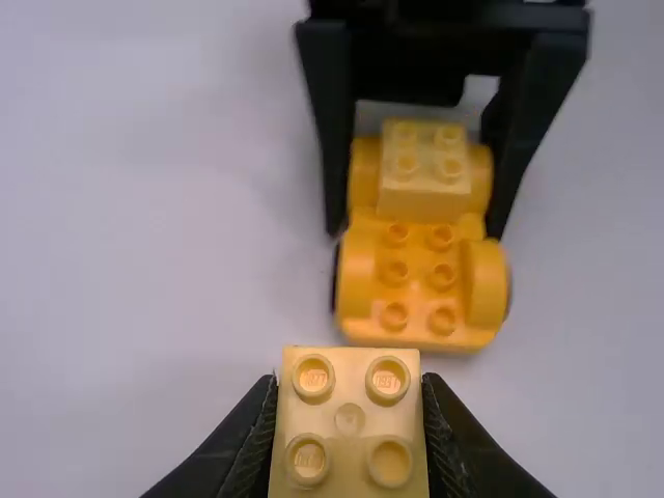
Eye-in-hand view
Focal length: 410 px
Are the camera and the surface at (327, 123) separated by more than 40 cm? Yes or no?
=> No
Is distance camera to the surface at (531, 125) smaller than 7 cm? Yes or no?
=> No
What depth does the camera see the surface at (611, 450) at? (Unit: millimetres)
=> 134 mm
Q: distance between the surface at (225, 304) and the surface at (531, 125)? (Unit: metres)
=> 0.132 m
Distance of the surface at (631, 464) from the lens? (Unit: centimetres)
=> 13.1 cm
